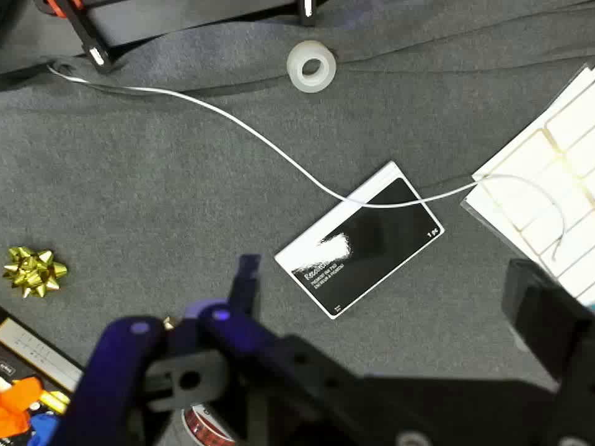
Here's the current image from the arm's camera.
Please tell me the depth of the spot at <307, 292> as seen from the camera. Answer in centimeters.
62.3

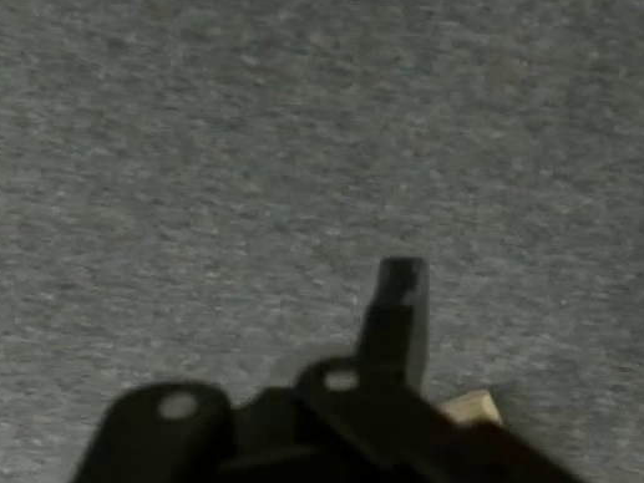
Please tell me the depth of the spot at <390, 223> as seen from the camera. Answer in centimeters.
24.2

